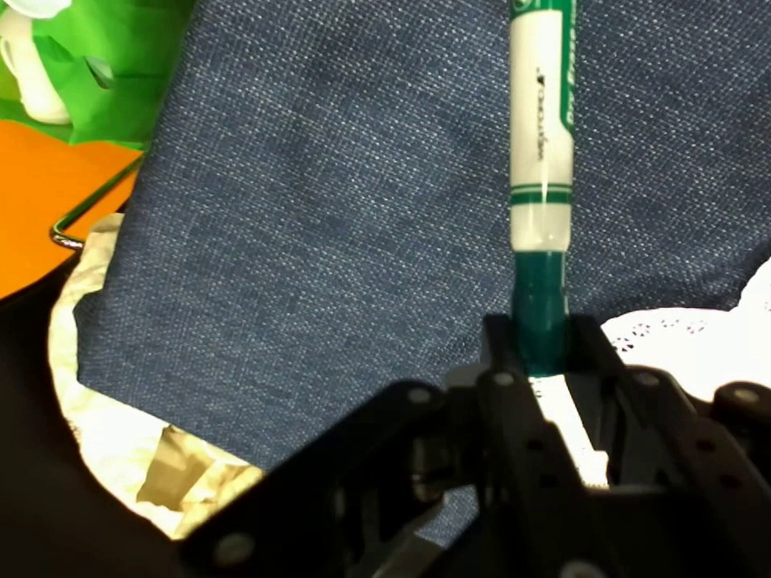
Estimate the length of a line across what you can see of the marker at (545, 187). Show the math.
Physical size: about 1.6 cm
Edges: (510, 187), (572, 187)
Apparent size = 572 - 510 = 62 px
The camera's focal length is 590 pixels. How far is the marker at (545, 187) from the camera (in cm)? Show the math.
Depth = focal length * physical size / apparent size = 590 * 1.6 / 62 = 15.2 cm
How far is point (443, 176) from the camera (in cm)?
33.9
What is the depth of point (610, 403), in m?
0.133
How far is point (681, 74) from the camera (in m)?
0.304
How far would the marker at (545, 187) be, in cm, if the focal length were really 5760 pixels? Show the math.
Depth = focal length * physical size / apparent size = 5760 * 1.6 / 62 = 148.6 cm
